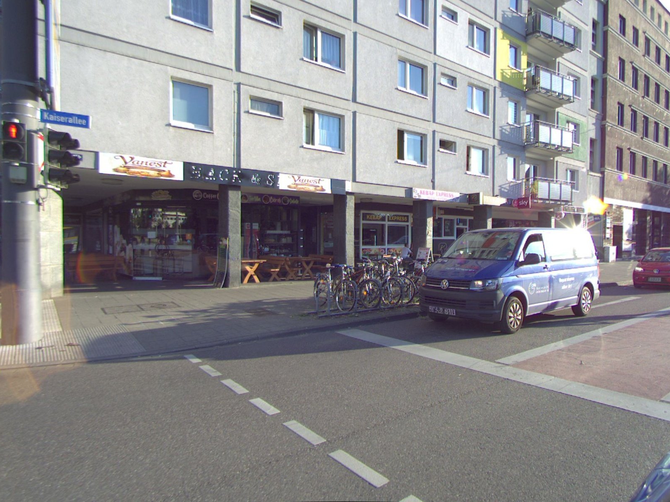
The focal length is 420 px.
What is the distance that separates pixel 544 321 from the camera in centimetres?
824

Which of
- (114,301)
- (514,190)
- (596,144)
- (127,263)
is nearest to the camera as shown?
(114,301)

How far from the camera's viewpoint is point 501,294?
23.4 feet

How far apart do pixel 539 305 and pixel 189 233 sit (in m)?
14.1

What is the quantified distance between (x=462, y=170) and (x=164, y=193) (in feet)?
41.0

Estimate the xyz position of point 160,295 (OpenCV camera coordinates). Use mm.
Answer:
(-4429, 1087, 10695)

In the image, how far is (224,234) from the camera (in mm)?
12911

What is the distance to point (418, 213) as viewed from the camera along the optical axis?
18016 mm

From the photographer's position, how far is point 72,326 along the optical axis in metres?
7.35

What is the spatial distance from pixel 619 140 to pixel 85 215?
34.7 meters

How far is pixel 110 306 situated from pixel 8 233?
3.29 m

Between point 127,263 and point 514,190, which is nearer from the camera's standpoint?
point 127,263

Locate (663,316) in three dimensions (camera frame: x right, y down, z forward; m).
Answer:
(6.92, 1.33, 8.56)

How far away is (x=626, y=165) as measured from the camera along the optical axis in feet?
97.2

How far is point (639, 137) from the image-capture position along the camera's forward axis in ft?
101

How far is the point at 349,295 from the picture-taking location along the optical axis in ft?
28.7

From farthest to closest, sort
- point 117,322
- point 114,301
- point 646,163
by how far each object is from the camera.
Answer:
point 646,163 > point 114,301 > point 117,322

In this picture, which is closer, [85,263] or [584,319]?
[584,319]

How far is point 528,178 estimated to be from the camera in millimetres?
21576

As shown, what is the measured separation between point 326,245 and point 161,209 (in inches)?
305

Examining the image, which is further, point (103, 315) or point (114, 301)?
point (114, 301)

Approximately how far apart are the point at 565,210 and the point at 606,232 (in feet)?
23.0

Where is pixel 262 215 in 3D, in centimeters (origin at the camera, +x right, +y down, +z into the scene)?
(-361, -173, 2097)
